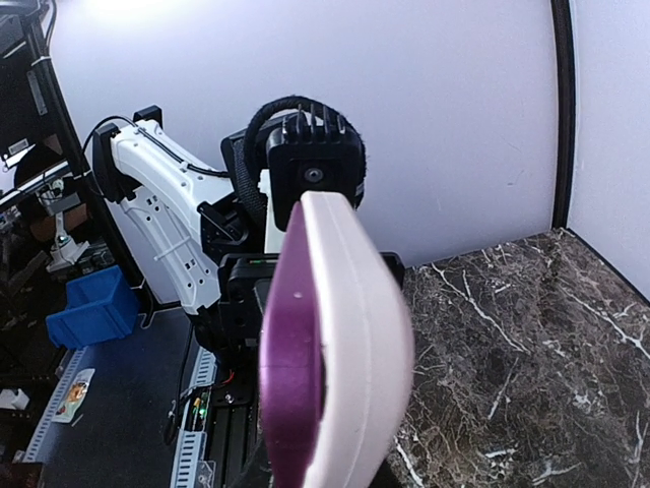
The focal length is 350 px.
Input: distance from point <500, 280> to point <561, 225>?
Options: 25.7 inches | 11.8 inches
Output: 11.8 inches
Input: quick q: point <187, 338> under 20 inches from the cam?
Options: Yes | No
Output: No
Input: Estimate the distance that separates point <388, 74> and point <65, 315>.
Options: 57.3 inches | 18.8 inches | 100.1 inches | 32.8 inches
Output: 32.8 inches
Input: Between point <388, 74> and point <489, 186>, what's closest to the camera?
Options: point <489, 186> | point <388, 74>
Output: point <388, 74>
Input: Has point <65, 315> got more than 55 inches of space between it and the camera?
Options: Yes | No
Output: No
